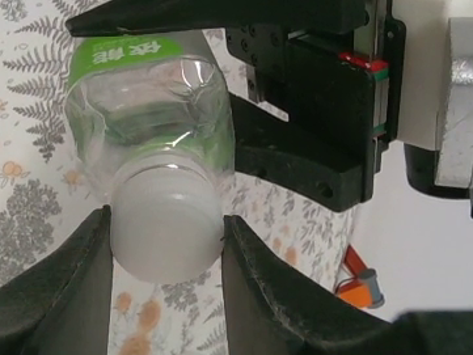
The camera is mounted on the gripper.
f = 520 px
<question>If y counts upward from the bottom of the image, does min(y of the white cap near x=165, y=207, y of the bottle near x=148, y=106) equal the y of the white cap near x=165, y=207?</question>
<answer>yes</answer>
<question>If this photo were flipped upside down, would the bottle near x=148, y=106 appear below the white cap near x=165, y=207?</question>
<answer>yes</answer>
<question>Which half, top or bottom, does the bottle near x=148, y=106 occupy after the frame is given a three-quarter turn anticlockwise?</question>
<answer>top</answer>
